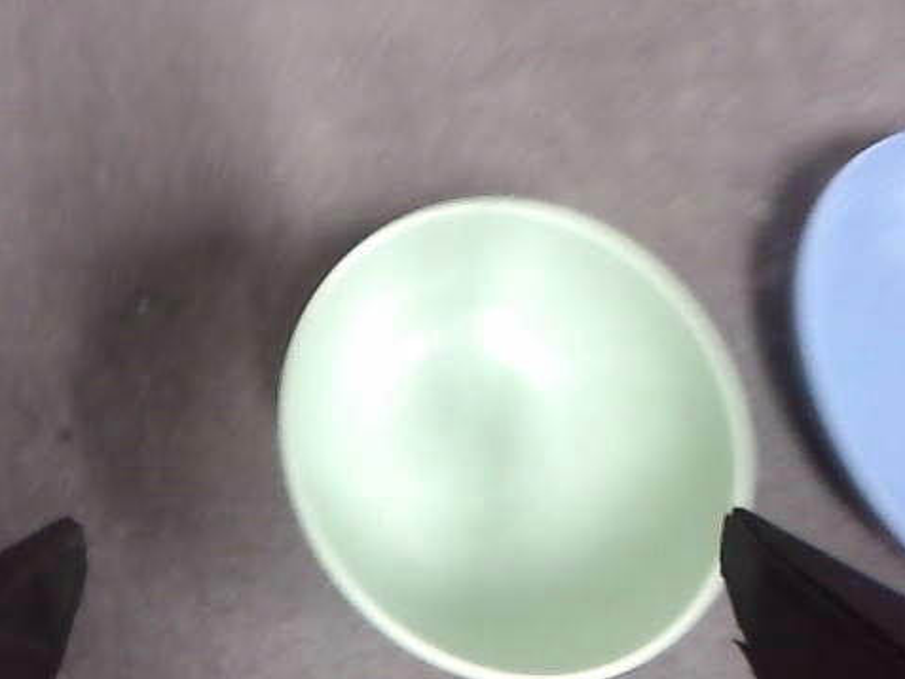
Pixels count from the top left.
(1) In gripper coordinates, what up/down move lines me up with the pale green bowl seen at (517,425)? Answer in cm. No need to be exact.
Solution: down by 6 centimetres
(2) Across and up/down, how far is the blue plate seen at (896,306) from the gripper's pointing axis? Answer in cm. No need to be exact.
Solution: right by 19 centimetres, then down by 4 centimetres
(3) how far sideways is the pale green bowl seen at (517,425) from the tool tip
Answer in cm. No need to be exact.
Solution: right by 4 centimetres
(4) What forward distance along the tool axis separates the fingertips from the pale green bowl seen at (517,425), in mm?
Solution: 163 millimetres
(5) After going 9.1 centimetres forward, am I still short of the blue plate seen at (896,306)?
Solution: yes
